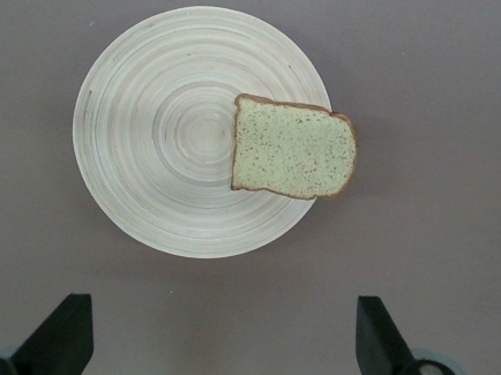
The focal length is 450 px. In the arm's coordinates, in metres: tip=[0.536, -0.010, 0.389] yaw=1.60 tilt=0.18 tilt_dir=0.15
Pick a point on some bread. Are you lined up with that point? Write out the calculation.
Bread: pixel (293, 148)
Spot straight below the gripper: (238, 105)
Offset right in the picture ≈ 0.061 m
Offset up in the picture ≈ -0.048 m
Picture right, in the arm's axes = (cos(yaw), sin(yaw)) = (cos(1.60), sin(1.60)) = (-0.029, 1.000)
Picture up, in the arm's axes = (-sin(yaw), cos(yaw)) = (-1.000, -0.029)
Move = offset right × picture right + offset up × picture up = 0.061 × (-0.029, 1.000) + (-0.048) × (-1.000, -0.029) = (0.046, 0.062) m
New position = tip + move = (0.536, -0.010) + (0.046, 0.062) = (0.582, 0.052) m
Length of the move = √(0.046² + 0.062²) = 0.077 m
Lined up (within 0.02 m)? 0.077 ≥ 0.02, so no
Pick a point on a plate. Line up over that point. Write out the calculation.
Plate: pixel (152, 124)
Spot straight below the gripper: (238, 105)
Offset right in the picture ≈ -0.104 m
Offset up in the picture ≈ -0.023 m
Picture right, in the arm's axes = (cos(yaw), sin(yaw)) = (cos(1.60), sin(1.60)) = (-0.029, 1.000)
Picture up, in the arm's axes = (-sin(yaw), cos(yaw)) = (-1.000, -0.029)
Move = offset right × picture right + offset up × picture up = -0.104 × (-0.029, 1.000) + (-0.023) × (-1.000, -0.029) = (0.026, -0.103) m
New position = tip + move = (0.536, -0.010) + (0.026, -0.103) = (0.562, -0.113) m
Length of the move = √(0.026² + (-0.103)²) = 0.106 m
Lined up to begin with (within 0.02 m)? 0.106 ≥ 0.02, so no
